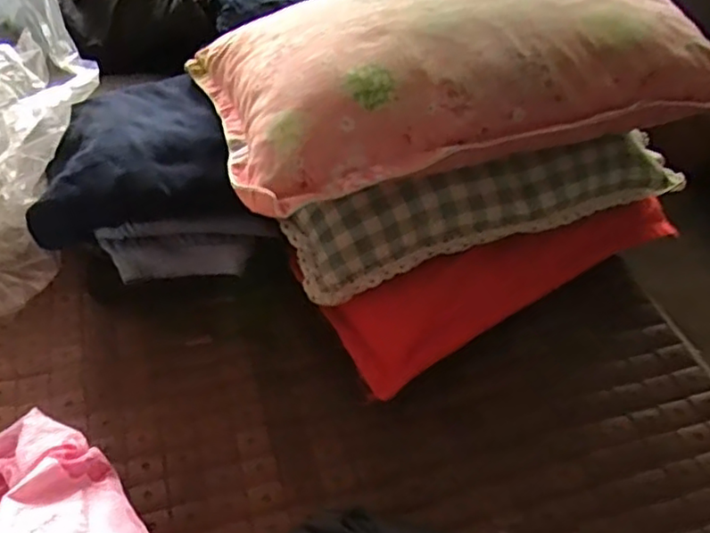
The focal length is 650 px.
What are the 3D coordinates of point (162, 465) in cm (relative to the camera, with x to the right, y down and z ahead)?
(-19.8, 20.5, 66.8)

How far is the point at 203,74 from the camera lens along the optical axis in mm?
803

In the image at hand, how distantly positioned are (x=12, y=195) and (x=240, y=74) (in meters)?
0.278

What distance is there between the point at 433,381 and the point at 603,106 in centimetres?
34.8

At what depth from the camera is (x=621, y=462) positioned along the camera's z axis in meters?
0.707

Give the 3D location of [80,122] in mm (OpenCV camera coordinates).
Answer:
(-324, -170, 755)

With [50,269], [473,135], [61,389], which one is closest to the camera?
[473,135]

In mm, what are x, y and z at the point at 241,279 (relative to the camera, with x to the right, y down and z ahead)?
(-134, 16, 763)

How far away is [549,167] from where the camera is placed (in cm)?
77.6

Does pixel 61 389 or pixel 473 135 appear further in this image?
pixel 61 389

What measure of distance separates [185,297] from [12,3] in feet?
1.553

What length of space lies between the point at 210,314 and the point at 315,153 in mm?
263

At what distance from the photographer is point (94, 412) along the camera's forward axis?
2.315 feet

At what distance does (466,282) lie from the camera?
0.784 meters

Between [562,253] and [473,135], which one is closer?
[473,135]

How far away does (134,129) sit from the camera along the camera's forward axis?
2.411ft

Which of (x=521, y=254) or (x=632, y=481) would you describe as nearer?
(x=632, y=481)

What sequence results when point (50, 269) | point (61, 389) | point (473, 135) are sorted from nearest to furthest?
point (473, 135) < point (61, 389) < point (50, 269)

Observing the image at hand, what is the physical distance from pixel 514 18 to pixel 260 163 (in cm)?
32.7

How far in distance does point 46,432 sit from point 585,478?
53.5cm

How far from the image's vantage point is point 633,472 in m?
0.700

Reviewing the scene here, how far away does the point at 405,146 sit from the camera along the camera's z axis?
63.4 cm

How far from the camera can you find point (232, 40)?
0.774m
